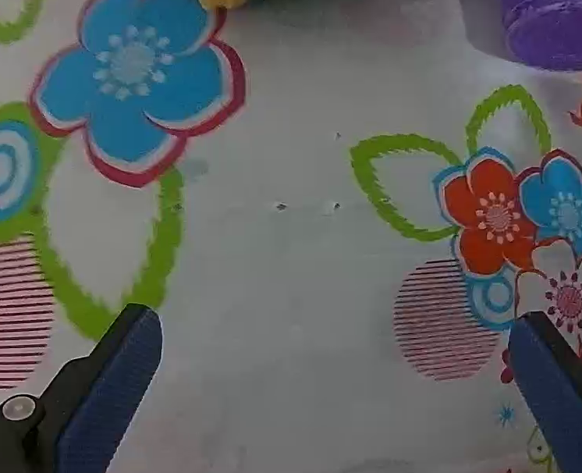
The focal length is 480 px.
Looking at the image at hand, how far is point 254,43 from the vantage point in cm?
16.8

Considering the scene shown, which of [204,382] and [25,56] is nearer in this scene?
[204,382]

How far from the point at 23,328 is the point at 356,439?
11.4 centimetres

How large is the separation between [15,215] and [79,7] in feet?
0.307

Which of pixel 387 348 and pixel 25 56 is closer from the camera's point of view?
pixel 387 348

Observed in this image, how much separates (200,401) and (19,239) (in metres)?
0.085

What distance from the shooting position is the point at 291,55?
166 mm

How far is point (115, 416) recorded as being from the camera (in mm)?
92

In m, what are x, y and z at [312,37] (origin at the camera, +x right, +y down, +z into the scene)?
(0.007, -0.074, 0.168)

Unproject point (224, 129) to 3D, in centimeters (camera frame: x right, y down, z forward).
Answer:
(-2.3, -3.6, 16.0)

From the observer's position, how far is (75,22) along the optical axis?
0.571 feet

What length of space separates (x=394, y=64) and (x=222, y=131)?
6.7cm

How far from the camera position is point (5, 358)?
14.2 cm

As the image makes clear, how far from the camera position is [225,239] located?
5.92 inches

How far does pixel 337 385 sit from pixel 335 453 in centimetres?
2.2

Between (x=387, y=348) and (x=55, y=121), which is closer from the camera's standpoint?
(x=387, y=348)

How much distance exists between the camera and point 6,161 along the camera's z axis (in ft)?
0.523

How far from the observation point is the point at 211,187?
155mm

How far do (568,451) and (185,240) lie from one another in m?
0.122

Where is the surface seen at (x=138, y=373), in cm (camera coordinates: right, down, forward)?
(-3.6, 3.3, 10.7)

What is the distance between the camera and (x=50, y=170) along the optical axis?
0.158 m
